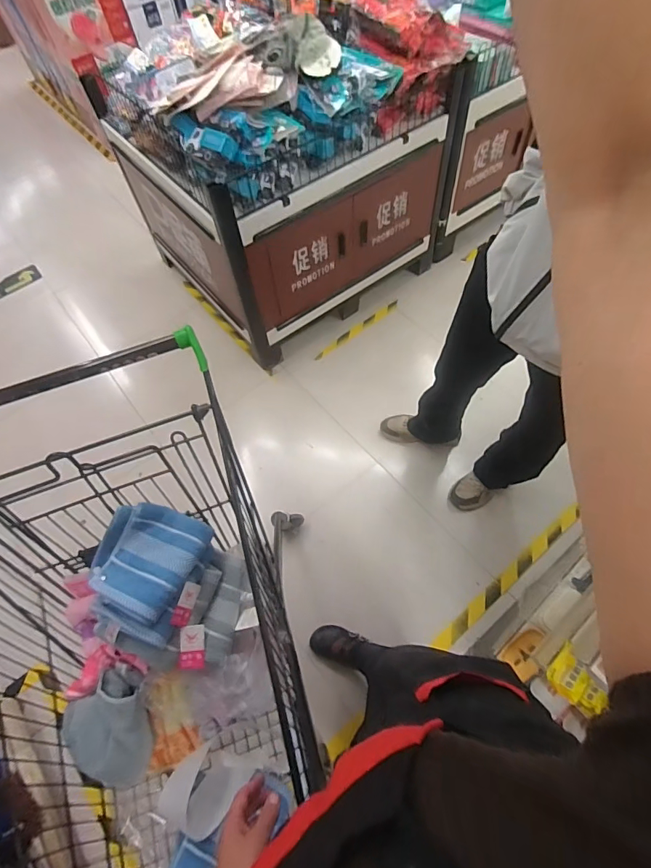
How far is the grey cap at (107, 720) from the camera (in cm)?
77.0
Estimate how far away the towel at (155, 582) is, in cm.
77.6
